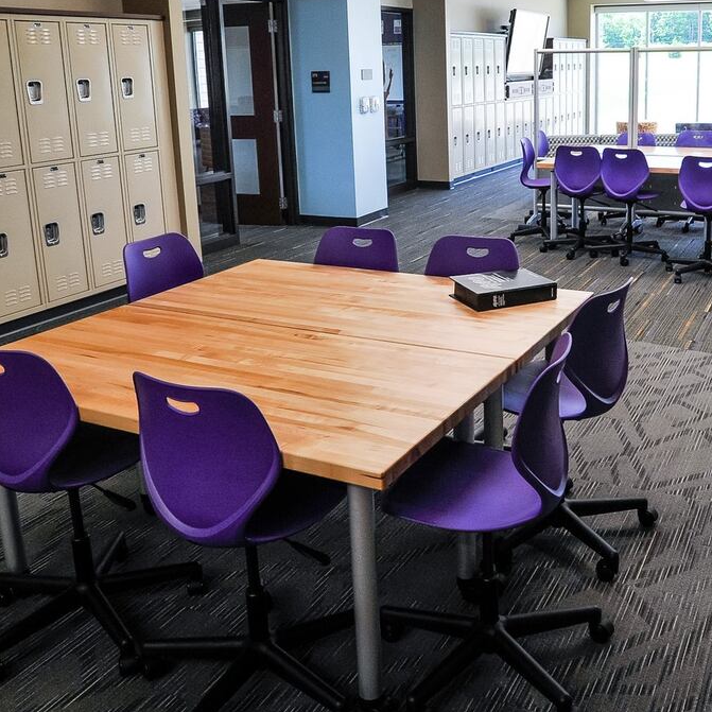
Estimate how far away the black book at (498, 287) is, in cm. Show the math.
Edges: (454, 295), (556, 283)
True span ≈ 36.1 cm
Apparent span = sqrt((556 - 454)^2 + (295 - 283)^2) = 103 px
Focal length ≈ 850 px
Distance from the camera = focal length * true span / apparent span = 850 * 36.1 / 103 = 297.9 cm
